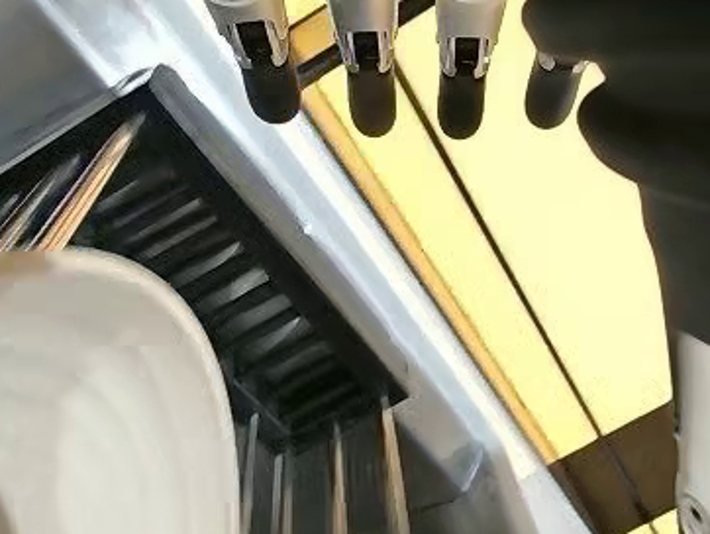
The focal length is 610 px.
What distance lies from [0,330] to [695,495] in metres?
0.133

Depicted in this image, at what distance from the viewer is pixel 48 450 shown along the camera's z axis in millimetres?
151

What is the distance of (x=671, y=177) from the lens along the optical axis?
0.052m

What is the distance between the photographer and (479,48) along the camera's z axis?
0.144 metres

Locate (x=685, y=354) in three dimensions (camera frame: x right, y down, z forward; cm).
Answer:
(3.5, 0.9, 6.3)

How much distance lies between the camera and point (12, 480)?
14.5cm

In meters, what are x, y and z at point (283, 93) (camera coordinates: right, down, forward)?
(-0.018, -0.046, 0.161)

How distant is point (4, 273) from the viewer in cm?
13.3

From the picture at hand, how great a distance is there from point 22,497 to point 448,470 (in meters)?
0.279

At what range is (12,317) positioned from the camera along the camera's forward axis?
0.138 metres

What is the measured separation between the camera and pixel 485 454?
0.396 meters

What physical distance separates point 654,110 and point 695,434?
0.124ft

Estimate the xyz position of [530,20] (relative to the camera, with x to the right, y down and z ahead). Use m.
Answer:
(0.018, -0.025, 0.059)

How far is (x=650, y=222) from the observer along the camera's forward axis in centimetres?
6.0

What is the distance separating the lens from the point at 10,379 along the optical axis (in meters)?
0.141

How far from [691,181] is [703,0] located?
1.5 cm
